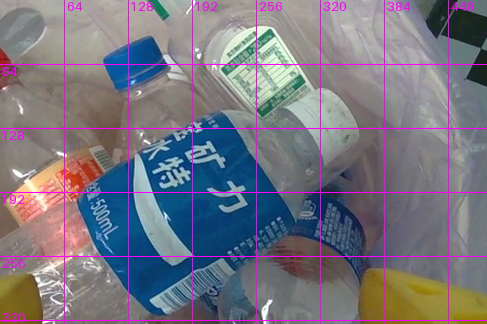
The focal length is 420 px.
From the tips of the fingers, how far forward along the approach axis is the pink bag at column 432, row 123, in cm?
5.8 cm
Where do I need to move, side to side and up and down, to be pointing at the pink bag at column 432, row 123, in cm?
7.8 cm right / 1.6 cm up
